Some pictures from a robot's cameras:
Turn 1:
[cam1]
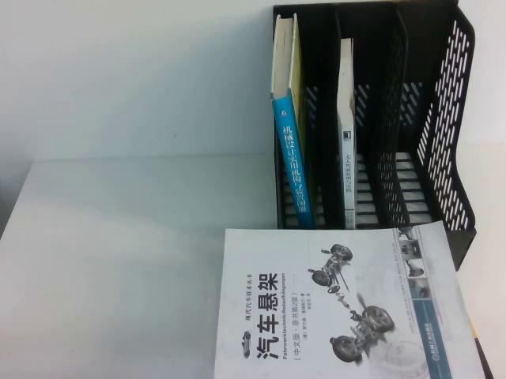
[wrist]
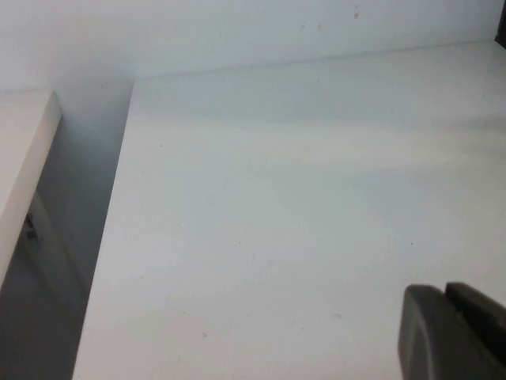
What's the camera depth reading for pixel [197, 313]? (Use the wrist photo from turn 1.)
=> Pixel [197, 313] sits about 0.317 m away.
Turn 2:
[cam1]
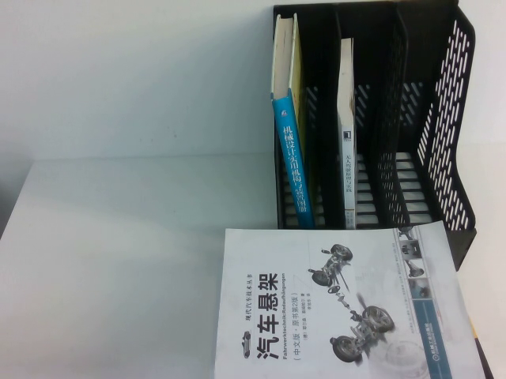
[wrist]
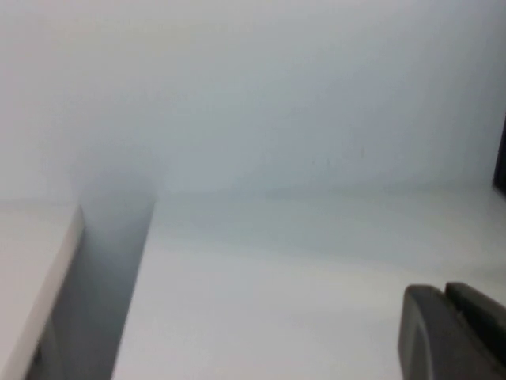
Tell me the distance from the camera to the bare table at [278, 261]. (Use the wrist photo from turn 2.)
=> Looks like 0.512 m.
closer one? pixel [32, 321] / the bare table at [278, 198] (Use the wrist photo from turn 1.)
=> Pretty sure it's the bare table at [278, 198].
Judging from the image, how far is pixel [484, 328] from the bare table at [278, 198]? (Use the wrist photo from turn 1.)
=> Roughly 0.313 m.
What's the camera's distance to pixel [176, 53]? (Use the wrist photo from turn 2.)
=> 0.553 m from the camera.
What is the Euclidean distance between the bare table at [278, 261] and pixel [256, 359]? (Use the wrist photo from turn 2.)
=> It's about 0.136 m.
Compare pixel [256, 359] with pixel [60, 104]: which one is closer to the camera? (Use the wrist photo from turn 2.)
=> I'd say pixel [256, 359].
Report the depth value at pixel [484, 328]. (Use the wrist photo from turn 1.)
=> Pixel [484, 328] sits about 0.089 m away.
